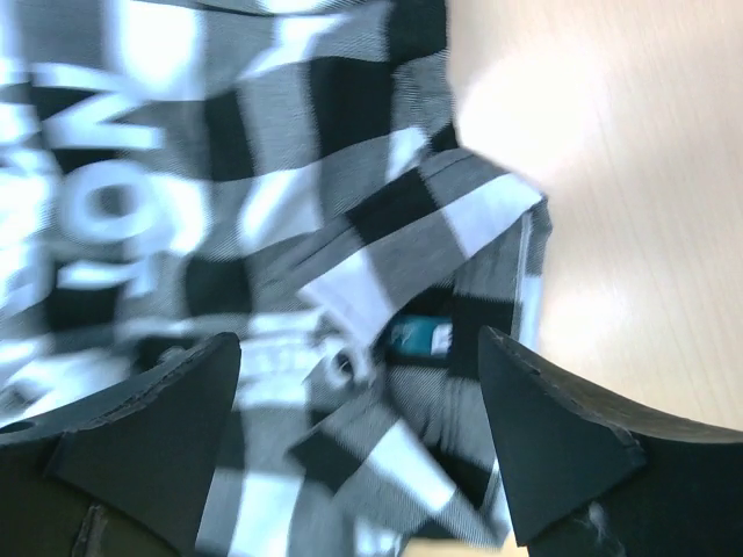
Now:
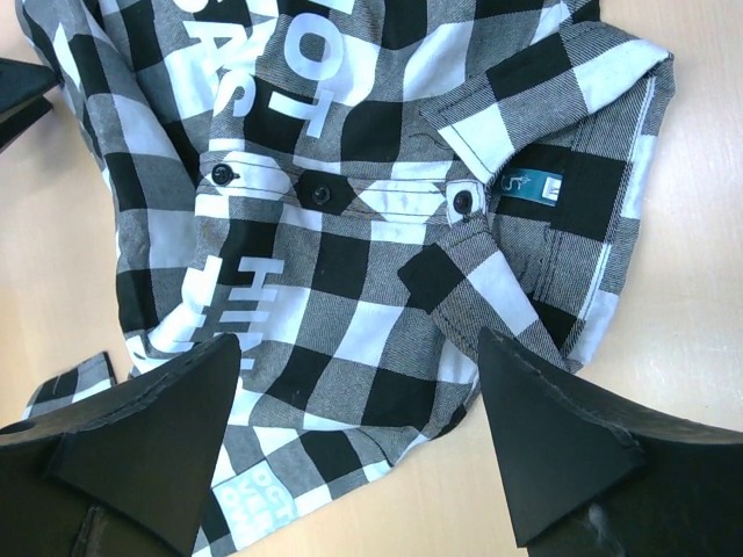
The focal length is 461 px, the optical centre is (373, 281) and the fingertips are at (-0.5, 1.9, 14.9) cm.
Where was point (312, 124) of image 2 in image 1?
[134, 283]
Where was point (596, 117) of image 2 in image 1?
[475, 257]
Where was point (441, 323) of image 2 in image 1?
[349, 504]
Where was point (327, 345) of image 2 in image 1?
[216, 542]
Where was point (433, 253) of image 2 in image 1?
[326, 437]
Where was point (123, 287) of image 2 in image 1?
out of view
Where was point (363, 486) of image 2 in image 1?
out of view
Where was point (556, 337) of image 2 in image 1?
[474, 494]
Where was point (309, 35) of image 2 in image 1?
[99, 190]
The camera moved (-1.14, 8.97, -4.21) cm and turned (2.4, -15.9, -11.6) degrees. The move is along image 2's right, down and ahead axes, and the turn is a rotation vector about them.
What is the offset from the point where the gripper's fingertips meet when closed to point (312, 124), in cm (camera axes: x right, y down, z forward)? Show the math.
Same point in image 1: (134, 283)
Lens distortion: small
With the camera's turn undone = (134, 283) rotated by (-2.4, 15.9, 11.6) degrees = (281, 270)
Parallax in y = 270 - 124 = 146 px
Pixels from centre = 270 - 281 = -11 px
Depth = (focal length * move down - pixels from centre * move ahead) / parallax = (461 * 8.97 - (-11) * (-4.21)) / 146 = (4135.17 - 46.31) / 146 = 4088.86 / 146 = 28.0 cm
Right of the camera = (x - centre x) * depth / focal length = (312 - 373) * 28.0 / 461 = -3.7 cm
Down from the camera = (y - centre y) * depth / focal length = (124 - 281) * 28.0 / 461 = -9.5 cm
From the fingertips = (right, down, depth) - fingertips = (-3.7, -9.5, 28.0) - (-0.5, 1.9, 14.9) = (-3.2, -11.4, 13.1) cm
Would the fingertips close on that exact spot? no
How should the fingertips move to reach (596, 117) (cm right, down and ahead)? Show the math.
Same point in image 1: (475, 257)
Lens distortion: small
With the camera's turn undone = (475, 257) rotated by (-2.4, 15.9, 11.6) degrees = (622, 312)
Parallax in y = 312 - 117 = 195 px
Pixels from centre = 312 - 281 = 31 px
Depth = (focal length * move down - pixels from centre * move ahead) / parallax = (461 * 8.97 - 31 * (-4.21)) / 195 = (4135.17 - (-130.51)) / 195 = 4265.68 / 195 = 21.9 cm
Right of the camera ~ 10.7 cm
Down from the camera ~ -7.9 cm
From the fingertips = (right, down, depth) - fingertips = (10.7, -7.9, 21.9) - (-0.5, 1.9, 14.9) = (11.2, -9.8, 7.0) cm
Would the fingertips close on that exact spot? no
